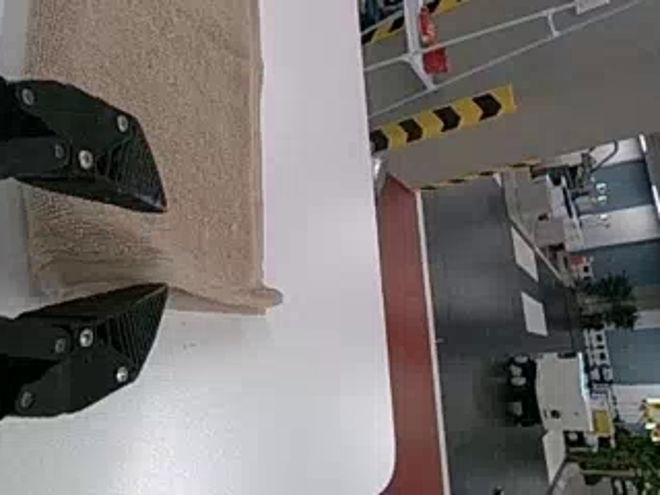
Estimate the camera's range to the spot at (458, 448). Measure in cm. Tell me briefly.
From the viewpoint of this photo, the spot at (458, 448) is 301.0 cm away.

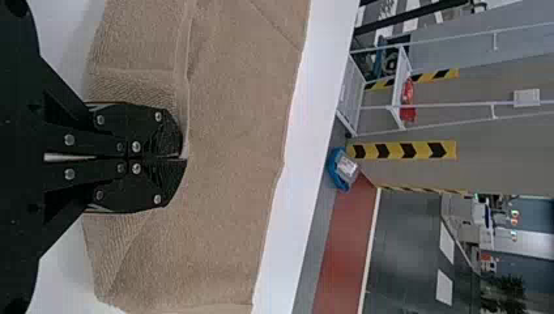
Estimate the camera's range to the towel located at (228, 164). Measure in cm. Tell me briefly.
From the viewpoint of this photo, the towel located at (228, 164) is 33.4 cm away.

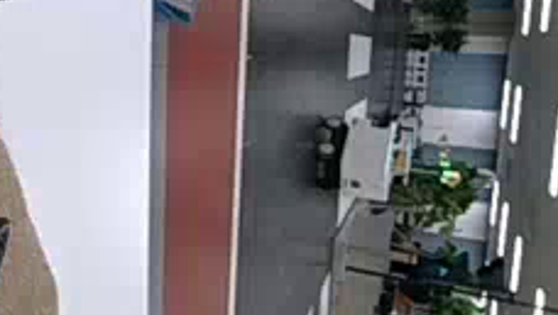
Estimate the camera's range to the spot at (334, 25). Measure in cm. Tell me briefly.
From the viewpoint of this photo, the spot at (334, 25) is 541.4 cm away.

